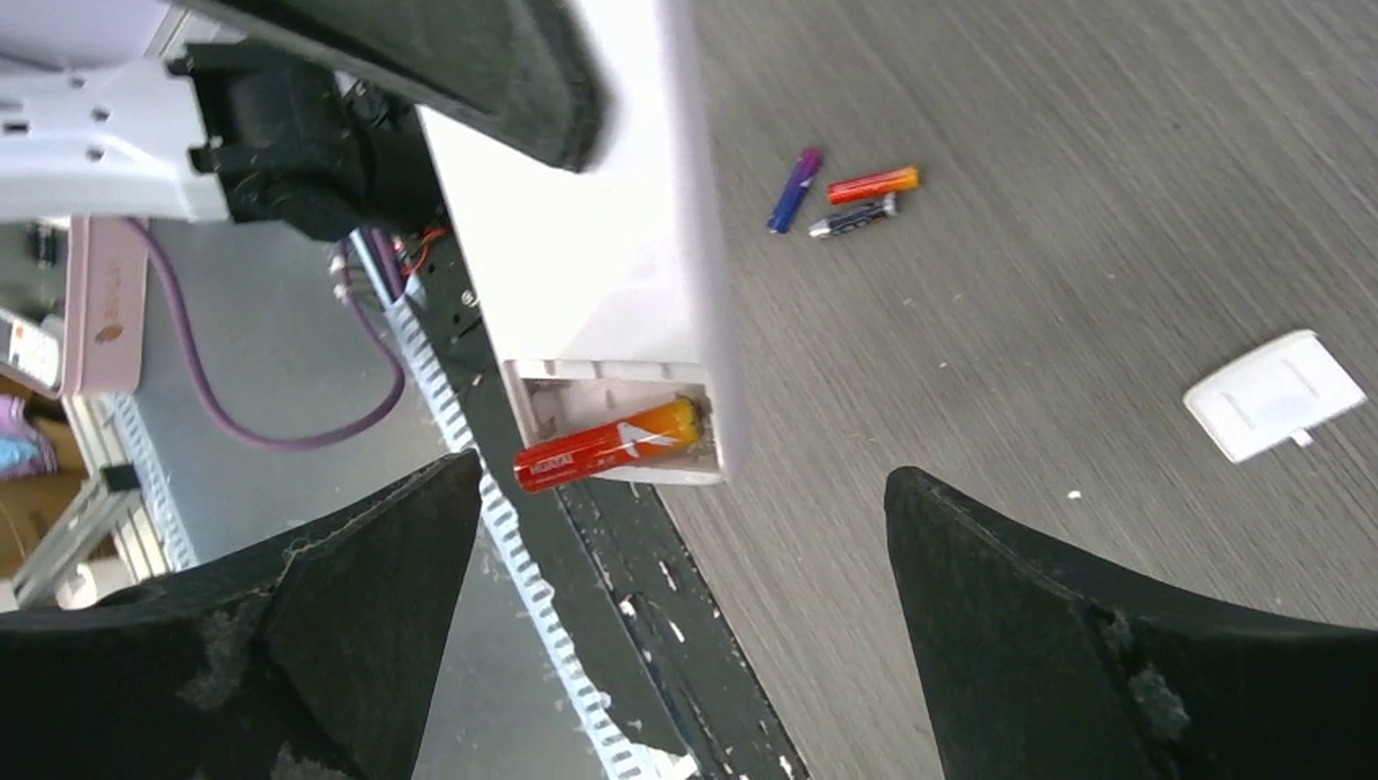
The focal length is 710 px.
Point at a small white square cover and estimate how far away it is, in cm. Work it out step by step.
Location: (1284, 389)
Opposite edges: (1243, 357), (1308, 443)
Span in the image = √((1308 − 1243)² + (443 − 357)²) = 108 px
Actual span ≈ 4.0 cm
Distance = focal length × actual span ÷ span in the image = 710 × 4.0 ÷ 108 = 26.3 cm
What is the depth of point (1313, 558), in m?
0.27
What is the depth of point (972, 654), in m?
0.10
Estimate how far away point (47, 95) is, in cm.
30.4
